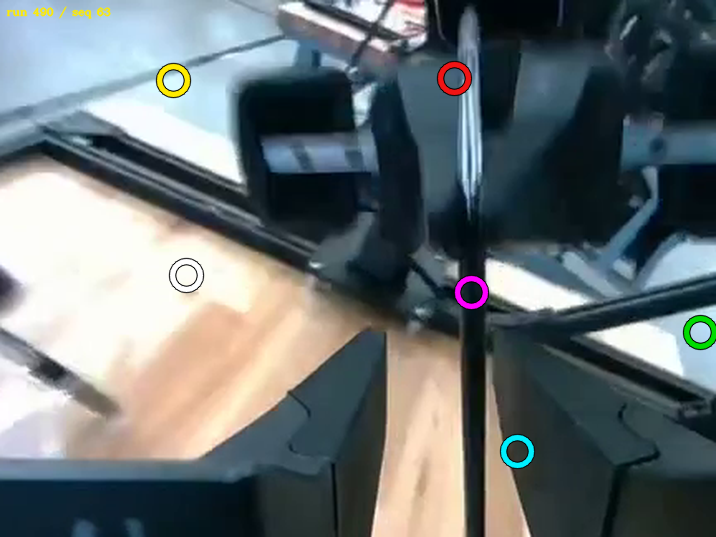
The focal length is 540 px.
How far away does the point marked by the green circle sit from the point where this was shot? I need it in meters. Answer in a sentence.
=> The distance between the camera and the point marked by the green circle comes out to 2.00 meters.
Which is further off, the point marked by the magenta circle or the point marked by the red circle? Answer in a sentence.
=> For the point marked by the magenta circle versus the point marked by the red circle, the deeper object is the point marked by the red circle.
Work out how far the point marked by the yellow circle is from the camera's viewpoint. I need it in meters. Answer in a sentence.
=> The point marked by the yellow circle appears at a camera distance of 2.84 meters.
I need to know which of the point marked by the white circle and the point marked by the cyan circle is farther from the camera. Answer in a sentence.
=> From the camera's viewpoint, the farther of the point marked by the white circle and the point marked by the cyan circle is the point marked by the white circle.
